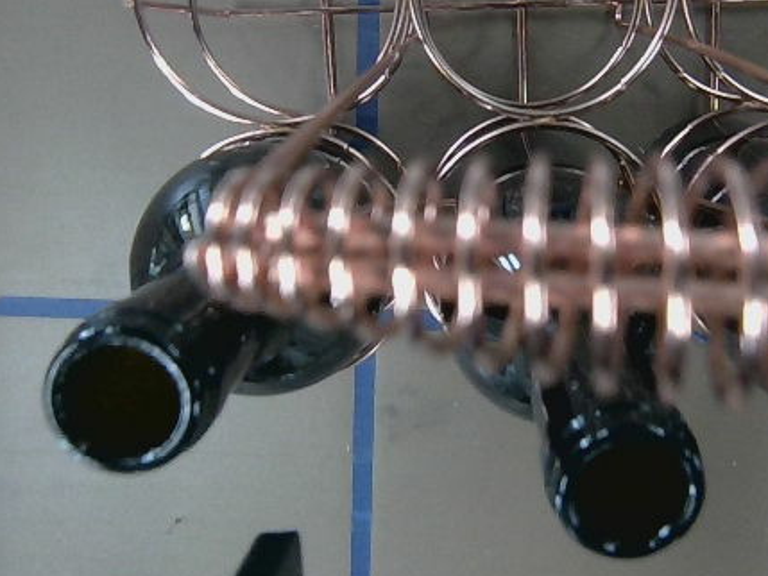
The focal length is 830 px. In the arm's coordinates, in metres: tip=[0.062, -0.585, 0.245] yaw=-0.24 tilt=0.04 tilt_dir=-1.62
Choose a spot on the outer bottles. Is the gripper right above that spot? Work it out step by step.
Outer bottles: at (120, 399)
Going straight down, the gripper lands at: (506, 297)
Offset right in the image ≈ -0.072 m
Offset up in the image ≈ 0.037 m (measured in the arm's xy plane; from this camera angle, the point appears below the landing spot)
Image right, in the arm's axes = (cos(yaw), sin(yaw)) = (cos(-0.24), sin(-0.24)) = (0.971, -0.238)
Image up, in the arm's axes = (-sin(yaw), cos(yaw)) = (0.238, 0.971)
Move = offset right × image right + offset up × image up = -0.072 × (0.971, -0.238) + 0.037 × (0.238, 0.971) = (-0.061, 0.053) m
New position = tip + move = (0.062, -0.585) + (-0.061, 0.053) = (0.001, -0.532) m
Length of the move = √((-0.061)² + 0.053²) = 0.081 m
Lined up (within 0.02 m)? 0.081 ≥ 0.02, so no
